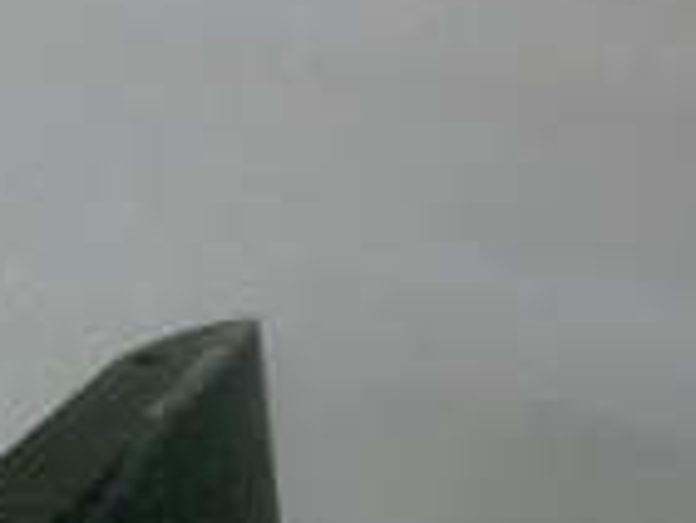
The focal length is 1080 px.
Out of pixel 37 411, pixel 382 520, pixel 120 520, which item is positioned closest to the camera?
pixel 120 520

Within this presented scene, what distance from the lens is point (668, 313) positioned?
0.12 m

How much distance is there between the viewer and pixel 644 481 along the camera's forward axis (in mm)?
115

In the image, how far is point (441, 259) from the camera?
5.38 inches

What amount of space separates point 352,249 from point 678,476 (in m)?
0.05

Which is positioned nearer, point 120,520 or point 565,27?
point 120,520

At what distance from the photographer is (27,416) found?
0.477 ft

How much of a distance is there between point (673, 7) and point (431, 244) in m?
0.05

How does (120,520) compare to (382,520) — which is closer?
(120,520)

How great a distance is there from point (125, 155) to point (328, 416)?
0.05 meters

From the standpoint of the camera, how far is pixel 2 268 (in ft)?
0.52

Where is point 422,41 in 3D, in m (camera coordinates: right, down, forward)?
(0.011, -0.031, 0.153)

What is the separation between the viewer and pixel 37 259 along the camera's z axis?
15.8 cm

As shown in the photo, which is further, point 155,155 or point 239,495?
point 155,155

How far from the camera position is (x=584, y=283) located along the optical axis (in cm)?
12.8

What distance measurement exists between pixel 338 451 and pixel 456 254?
2.8cm

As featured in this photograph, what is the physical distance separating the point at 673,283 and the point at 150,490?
7.0 centimetres

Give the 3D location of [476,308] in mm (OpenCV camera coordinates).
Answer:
(16, 6, 131)

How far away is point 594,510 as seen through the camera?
11.5 cm

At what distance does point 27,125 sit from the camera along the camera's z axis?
17.0 centimetres

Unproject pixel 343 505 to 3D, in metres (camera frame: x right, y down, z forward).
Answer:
(0.000, 0.028, 0.126)

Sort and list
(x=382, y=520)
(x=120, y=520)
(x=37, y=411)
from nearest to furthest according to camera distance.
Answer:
(x=120, y=520), (x=382, y=520), (x=37, y=411)
